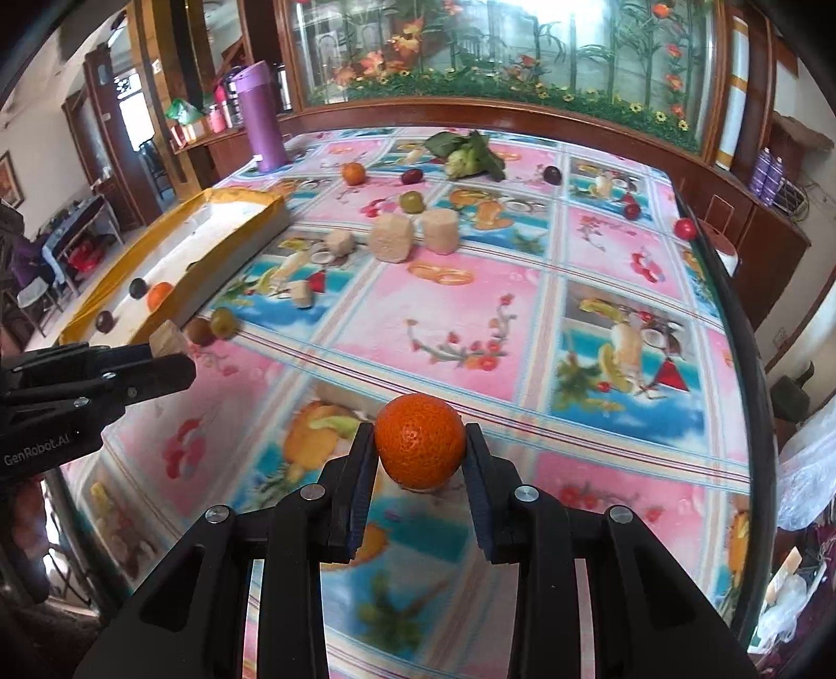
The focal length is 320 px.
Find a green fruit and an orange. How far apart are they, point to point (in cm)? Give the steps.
Green fruit: pixel (410, 201), depth ≈ 30.2 cm
Orange: pixel (419, 434), depth ≈ 10.3 cm
Offset across the image ≈ 17.8 cm
Depth offset = 30.2 − 10.3 = 19.9 cm
Straight-line distance = √(offset across the image² + depth offset²) = √(17.8² + 19.9²) = 26.7 cm
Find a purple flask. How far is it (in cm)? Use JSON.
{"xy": [251, 107], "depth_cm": 38.4}
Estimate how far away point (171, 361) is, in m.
0.122
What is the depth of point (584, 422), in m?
0.164
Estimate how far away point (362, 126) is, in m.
1.139
